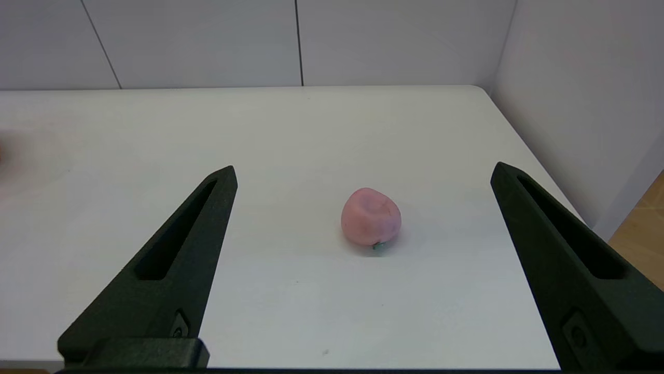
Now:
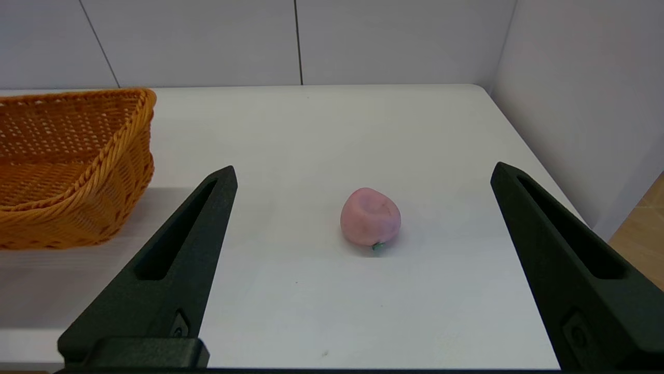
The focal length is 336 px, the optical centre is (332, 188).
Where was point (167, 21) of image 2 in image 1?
[168, 21]
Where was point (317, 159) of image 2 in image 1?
[317, 159]
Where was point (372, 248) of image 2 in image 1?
[373, 248]
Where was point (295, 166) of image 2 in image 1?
[295, 166]
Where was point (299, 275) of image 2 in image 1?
[299, 274]
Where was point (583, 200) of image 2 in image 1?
[583, 201]
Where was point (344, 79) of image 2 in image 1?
[345, 80]
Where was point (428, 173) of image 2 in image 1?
[428, 173]
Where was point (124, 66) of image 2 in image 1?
[125, 66]
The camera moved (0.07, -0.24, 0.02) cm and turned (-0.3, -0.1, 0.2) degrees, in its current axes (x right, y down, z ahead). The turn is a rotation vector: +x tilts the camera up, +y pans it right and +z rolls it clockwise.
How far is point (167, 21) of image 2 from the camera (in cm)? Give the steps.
In image 1: (168, 21)
Lens distortion: small
Without the rotation = (168, 21) rotated by (0.3, 0.1, -0.2) degrees = (168, 20)
Parallax in x = 168 - 167 = 1 px, too small to triangulate
Estimated depth ≈ 62.4 cm
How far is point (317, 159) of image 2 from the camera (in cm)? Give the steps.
In image 1: (317, 159)
Lens distortion: small
Without the rotation = (317, 159) rotated by (0.3, 0.1, -0.2) degrees = (317, 157)
Parallax in y = 157 - 159 = -2 px, too small to triangulate
Estimated depth ≈ 47.7 cm
